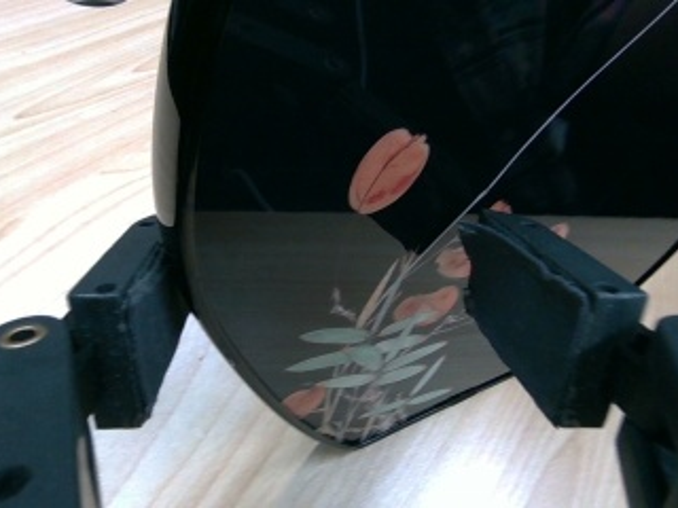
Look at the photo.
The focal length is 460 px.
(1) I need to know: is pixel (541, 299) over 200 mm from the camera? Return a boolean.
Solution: false
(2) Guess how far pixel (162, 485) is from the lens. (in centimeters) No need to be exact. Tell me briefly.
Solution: Relative to the camera, pixel (162, 485) sits at a depth of 14 cm.
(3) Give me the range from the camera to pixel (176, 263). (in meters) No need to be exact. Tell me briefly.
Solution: Pixel (176, 263) sits 0.08 m from the camera.
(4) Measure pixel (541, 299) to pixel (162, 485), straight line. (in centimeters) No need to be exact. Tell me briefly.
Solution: The real-world distance between pixel (541, 299) and pixel (162, 485) is approximately 13 cm.
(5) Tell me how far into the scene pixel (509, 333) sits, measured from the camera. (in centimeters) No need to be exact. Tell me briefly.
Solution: Pixel (509, 333) appears at a camera distance of 9 cm.
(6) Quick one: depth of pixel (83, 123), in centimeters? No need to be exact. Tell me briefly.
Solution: Seen from the camera, pixel (83, 123) lies at a depth of 23 cm.
